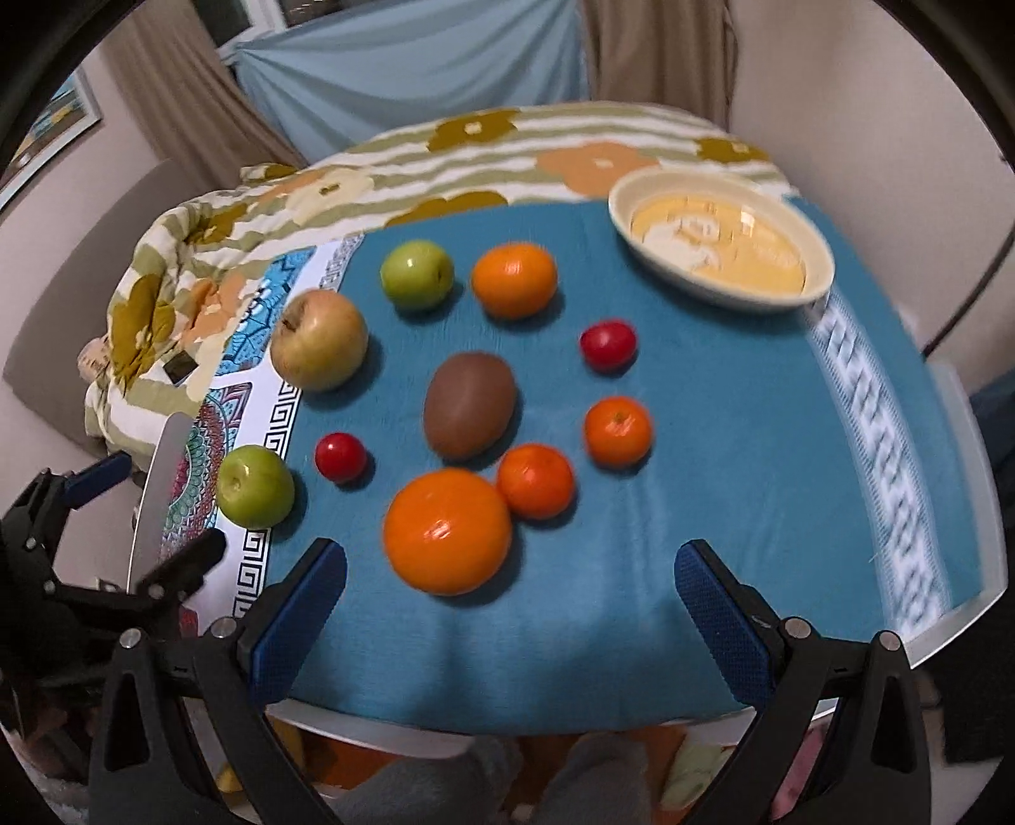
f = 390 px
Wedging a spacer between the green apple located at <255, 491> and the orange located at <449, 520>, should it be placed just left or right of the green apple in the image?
Right.
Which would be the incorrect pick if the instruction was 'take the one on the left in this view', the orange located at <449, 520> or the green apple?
The orange.
